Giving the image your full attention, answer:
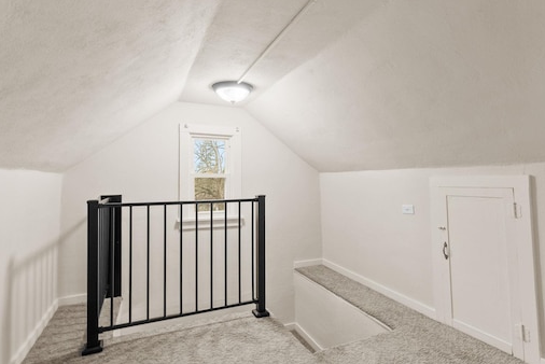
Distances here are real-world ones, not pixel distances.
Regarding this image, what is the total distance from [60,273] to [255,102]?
291 cm

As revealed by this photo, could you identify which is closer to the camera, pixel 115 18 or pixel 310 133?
pixel 115 18

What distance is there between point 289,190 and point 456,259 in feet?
7.32

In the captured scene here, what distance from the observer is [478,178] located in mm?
2302

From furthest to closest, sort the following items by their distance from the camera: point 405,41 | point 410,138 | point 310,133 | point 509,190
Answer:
1. point 310,133
2. point 410,138
3. point 509,190
4. point 405,41

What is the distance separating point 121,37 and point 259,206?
1552 millimetres

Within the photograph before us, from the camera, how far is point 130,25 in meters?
1.23

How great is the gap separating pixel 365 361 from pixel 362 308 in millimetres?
1007

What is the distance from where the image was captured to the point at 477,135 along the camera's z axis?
6.67 ft

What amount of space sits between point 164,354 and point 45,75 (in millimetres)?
1738

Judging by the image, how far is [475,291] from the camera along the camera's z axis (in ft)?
7.69

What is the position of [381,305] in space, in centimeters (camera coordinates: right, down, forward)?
(114, 129, 295)

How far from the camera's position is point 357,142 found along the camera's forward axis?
303 cm

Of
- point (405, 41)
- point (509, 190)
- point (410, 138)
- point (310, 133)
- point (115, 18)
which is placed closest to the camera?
point (115, 18)

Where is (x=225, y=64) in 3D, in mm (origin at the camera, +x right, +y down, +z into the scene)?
(-417, -1038, 2476)

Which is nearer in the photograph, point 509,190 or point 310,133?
point 509,190

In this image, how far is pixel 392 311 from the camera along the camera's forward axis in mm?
2799

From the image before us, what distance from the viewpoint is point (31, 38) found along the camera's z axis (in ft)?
2.86

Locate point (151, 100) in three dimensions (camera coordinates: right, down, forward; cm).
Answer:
(-116, -77, 265)

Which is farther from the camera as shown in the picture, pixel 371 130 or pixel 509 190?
pixel 371 130

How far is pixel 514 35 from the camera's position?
4.63 feet

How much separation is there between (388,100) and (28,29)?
217 cm

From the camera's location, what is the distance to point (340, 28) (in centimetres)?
191
